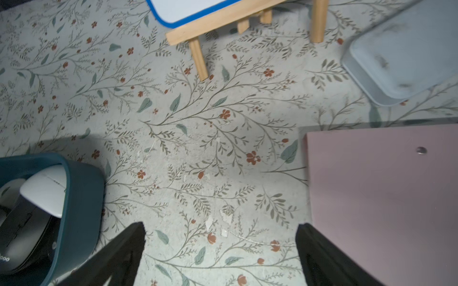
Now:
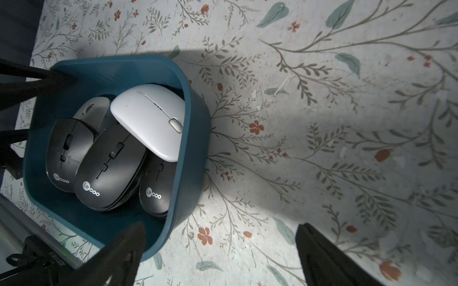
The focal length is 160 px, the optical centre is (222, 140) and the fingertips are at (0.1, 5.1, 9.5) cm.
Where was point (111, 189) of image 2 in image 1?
[20, 252]
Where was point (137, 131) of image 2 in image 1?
[40, 203]
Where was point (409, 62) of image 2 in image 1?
[205, 125]
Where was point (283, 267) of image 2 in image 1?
[163, 262]
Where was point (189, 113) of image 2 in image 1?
[69, 183]
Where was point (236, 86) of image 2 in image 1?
[127, 150]
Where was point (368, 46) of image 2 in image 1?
[188, 119]
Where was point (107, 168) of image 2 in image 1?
[16, 235]
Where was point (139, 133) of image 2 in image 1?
[41, 204]
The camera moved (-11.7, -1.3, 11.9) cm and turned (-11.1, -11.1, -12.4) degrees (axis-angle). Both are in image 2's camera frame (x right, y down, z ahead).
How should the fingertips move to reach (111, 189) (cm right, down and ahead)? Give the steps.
Match in image 1: (20, 252)
Lens distortion: small, but non-square pixels can throw off triangulation
Depth ≈ 16.3 cm
Right of the camera ≈ -11.3 cm
Down from the camera ≈ 4.7 cm
From the fingertips = (right, down, depth) - fingertips = (-11.3, 4.7, 16.3) - (0.1, 5.1, 9.5) = (-11.4, -0.4, 6.8) cm
If I closed now, would that point be between the fingertips? no
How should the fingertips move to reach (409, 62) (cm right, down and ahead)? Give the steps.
Match in image 1: (205, 125)
Lens distortion: small
With the camera's turn undone = (205, 125) rotated by (11.1, 11.1, 12.4) degrees = (243, 93)
Disparity in x = 243 - 409 = -166 px
Pixels from centre = 243 - 222 = 21 px
Depth = (focal length * move right - pixels from centre * move ahead) / disparity = (160 * (-11.7) - 21 * 11.9) / (-166) = (-1872 - 249.9) / (-166) = -2121.9 / (-166) = 12.8 cm
Right of the camera ≈ 15.0 cm
Down from the camera ≈ -5.8 cm
From the fingertips = (right, down, depth) - fingertips = (15.0, -5.8, 12.8) - (0.1, 5.1, 9.5) = (14.9, -10.9, 3.3) cm
If I closed now, would that point be between the fingertips? no
